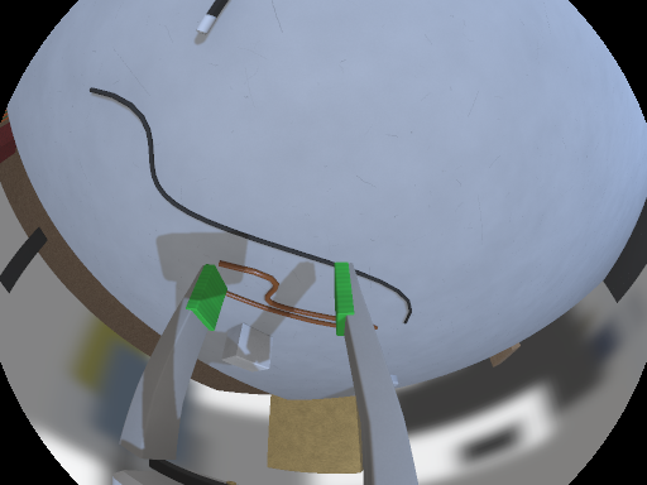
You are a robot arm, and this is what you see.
How far must I translate sideways so my jaws align with pixel (492, 277)?
(a) 22 centimeters to the right
(b) 22 centimeters to the left
Answer:
(a)
Tell me if the block at (248, 347) is further right than the fingers.
(a) Yes
(b) No
Answer:
(b)
Would the gripper still be short of pixel (492, 277) after advancing 7 centimeters in the direction it points?
(a) Yes
(b) No
Answer:
(b)
Robot self-check: advance 5 centimeters in gripper direction; still short of pixel (320, 121)?
(a) Yes
(b) No
Answer:
(b)
how far away is the block at (248, 347) from the camera in this shot
(a) 38 centimeters
(b) 20 centimeters
(c) 70 centimeters
Answer:
(b)
